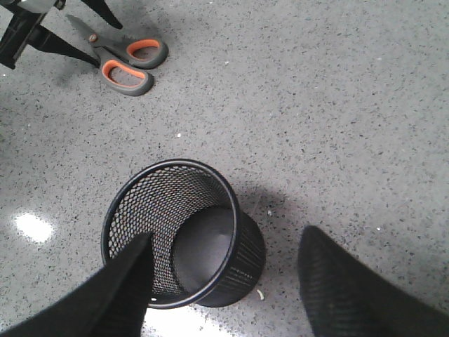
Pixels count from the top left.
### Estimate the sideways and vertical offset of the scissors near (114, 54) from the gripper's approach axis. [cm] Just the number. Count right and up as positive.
(-13.2, 4.5)

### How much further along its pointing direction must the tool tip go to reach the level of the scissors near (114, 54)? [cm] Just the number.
34.1

